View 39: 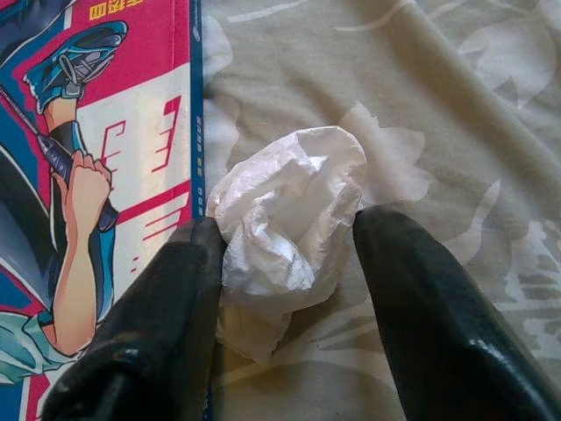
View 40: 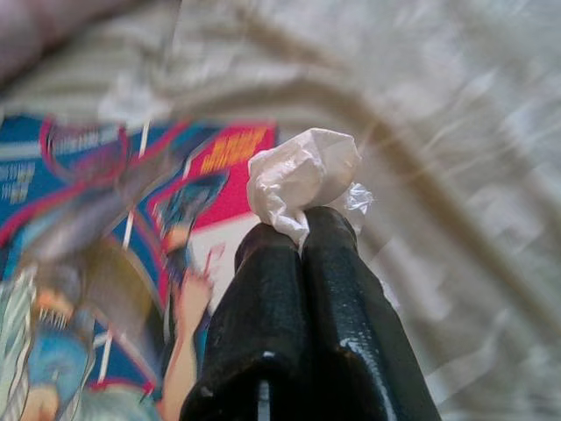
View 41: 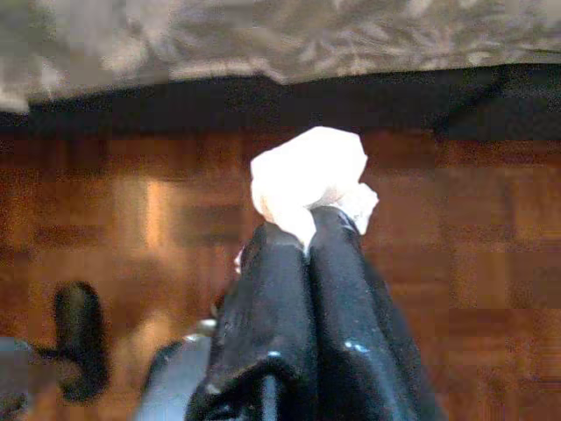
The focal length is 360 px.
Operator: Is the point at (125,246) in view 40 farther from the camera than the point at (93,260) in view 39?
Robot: yes
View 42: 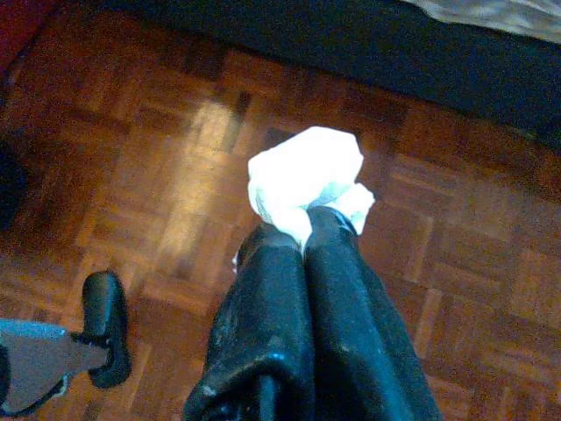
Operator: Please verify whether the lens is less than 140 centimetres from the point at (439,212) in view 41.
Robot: yes
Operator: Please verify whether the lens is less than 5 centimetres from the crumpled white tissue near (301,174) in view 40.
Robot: no
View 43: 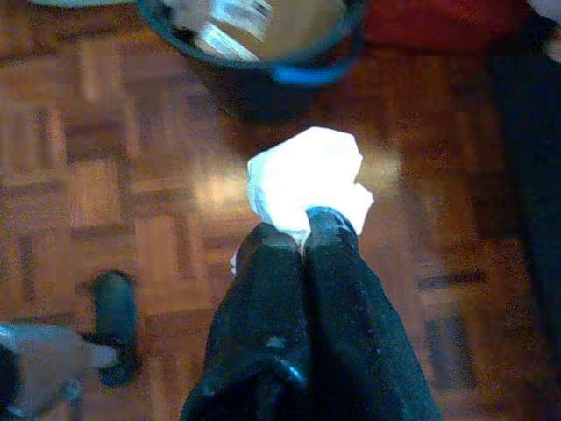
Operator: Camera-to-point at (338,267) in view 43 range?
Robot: 6.7 centimetres
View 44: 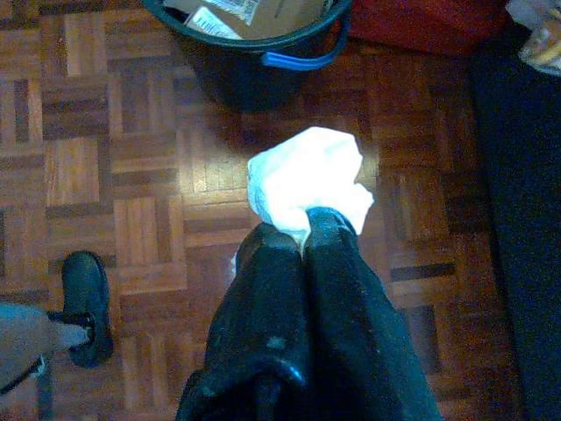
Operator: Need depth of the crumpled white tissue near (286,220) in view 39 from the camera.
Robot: 10.2 centimetres
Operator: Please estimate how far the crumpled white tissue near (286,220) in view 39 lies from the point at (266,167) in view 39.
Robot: 1.9 centimetres
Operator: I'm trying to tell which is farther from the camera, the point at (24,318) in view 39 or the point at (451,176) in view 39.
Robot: the point at (451,176) in view 39
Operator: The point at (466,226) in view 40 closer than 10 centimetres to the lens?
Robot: no
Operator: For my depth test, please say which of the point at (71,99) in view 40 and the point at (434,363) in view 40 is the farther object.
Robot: the point at (71,99) in view 40
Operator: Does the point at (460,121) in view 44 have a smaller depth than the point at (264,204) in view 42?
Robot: no
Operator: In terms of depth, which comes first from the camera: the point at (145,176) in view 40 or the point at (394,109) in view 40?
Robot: the point at (145,176) in view 40
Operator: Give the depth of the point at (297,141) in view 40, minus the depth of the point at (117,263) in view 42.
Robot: -58.0 centimetres
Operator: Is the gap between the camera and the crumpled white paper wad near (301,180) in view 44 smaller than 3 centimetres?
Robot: no
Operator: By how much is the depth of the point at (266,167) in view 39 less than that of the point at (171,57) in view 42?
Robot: 60.8 centimetres
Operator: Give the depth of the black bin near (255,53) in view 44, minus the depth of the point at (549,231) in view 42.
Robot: -27.4 centimetres
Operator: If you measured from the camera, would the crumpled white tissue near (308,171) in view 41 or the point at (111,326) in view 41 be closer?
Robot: the crumpled white tissue near (308,171) in view 41
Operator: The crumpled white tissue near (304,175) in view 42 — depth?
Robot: 8.8 centimetres
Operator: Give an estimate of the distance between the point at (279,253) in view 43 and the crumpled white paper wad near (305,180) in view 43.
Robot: 2.7 centimetres
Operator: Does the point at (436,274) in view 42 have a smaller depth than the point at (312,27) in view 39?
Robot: no
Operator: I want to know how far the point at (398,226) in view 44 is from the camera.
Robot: 67.8 centimetres
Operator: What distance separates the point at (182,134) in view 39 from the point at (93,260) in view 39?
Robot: 4.9 centimetres
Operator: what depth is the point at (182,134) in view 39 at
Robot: 11.9 centimetres
